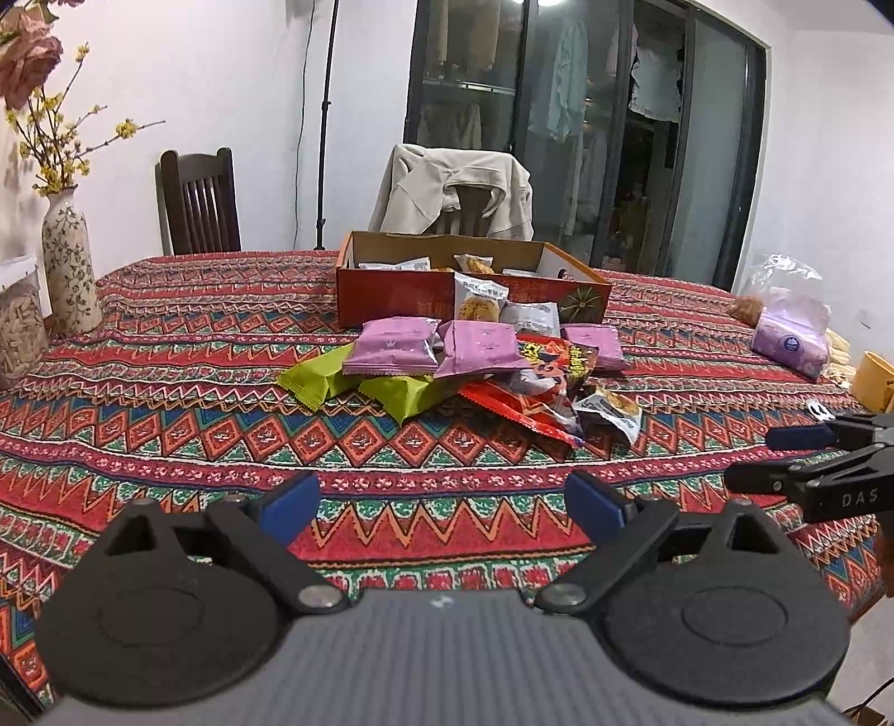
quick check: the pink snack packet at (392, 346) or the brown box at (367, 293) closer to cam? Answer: The pink snack packet
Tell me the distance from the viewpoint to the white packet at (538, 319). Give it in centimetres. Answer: About 44 centimetres
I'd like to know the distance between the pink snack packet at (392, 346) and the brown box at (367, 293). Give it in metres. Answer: About 0.12 metres
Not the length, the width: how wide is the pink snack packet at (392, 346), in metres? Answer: About 0.06 metres
